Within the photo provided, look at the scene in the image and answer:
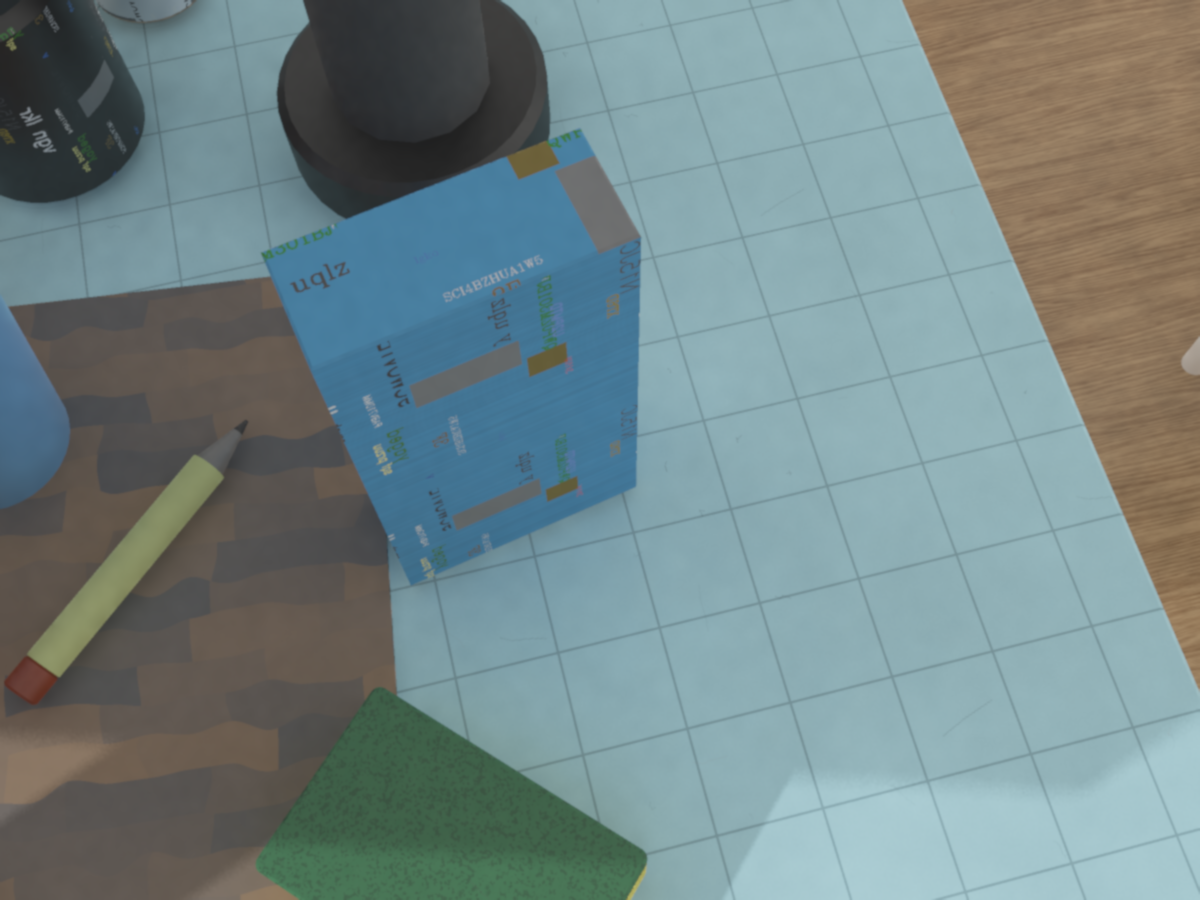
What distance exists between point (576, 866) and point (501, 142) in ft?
0.89

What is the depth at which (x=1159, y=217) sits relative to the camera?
1640 millimetres

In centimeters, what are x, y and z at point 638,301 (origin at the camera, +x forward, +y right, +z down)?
(38.1, 1.1, -4.1)

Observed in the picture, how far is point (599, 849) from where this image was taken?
1.396ft

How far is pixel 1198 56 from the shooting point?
1734mm

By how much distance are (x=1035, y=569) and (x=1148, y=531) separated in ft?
3.54

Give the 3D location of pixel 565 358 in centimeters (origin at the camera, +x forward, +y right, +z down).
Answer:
(39.1, -1.0, -2.6)

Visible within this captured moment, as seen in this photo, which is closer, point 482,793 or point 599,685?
point 482,793

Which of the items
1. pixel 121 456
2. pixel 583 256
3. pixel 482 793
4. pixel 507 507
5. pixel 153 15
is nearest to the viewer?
pixel 583 256

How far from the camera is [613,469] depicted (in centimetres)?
48.3

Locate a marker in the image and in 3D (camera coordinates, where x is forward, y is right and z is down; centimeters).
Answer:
(122, 570), at (48.5, -16.9, 4.3)

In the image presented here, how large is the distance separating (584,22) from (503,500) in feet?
0.81

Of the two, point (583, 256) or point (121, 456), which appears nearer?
point (583, 256)

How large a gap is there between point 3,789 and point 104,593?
73 millimetres

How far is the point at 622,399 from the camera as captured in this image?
1.423ft

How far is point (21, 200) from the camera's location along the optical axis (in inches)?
21.97

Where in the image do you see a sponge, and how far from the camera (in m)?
(438, 823), 0.429 m

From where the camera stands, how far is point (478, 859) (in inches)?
16.72

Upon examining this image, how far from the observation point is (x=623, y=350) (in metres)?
0.40
